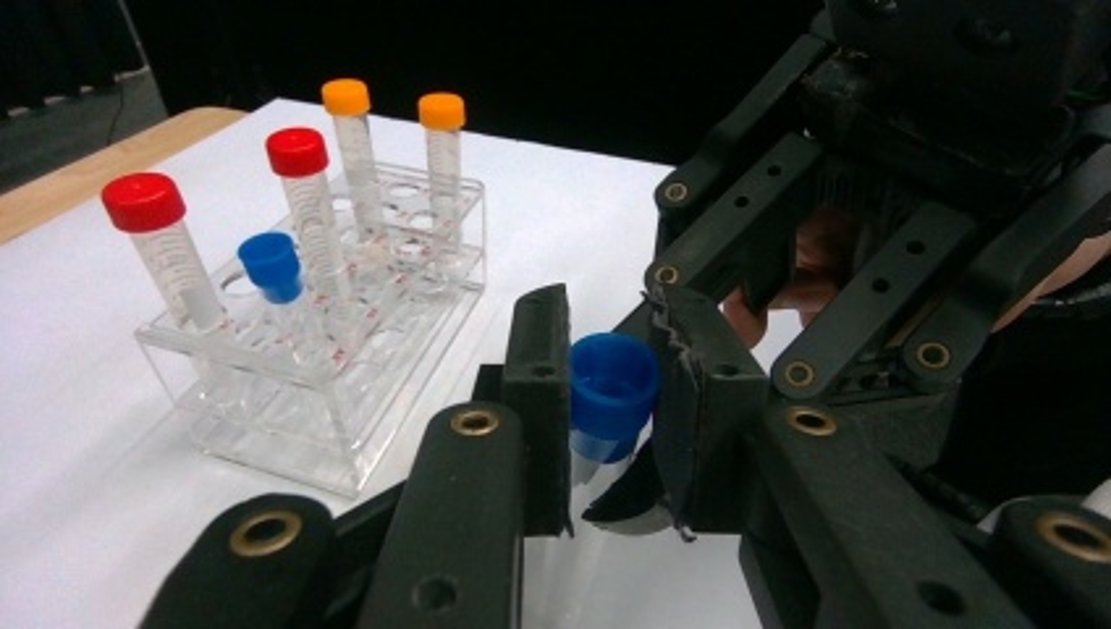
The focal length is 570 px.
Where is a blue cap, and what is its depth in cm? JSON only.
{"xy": [268, 255], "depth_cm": 17.6}
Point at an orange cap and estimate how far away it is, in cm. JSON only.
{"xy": [438, 106], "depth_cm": 26.6}
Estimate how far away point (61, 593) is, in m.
0.21
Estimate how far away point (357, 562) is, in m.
0.06
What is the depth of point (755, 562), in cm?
7.2
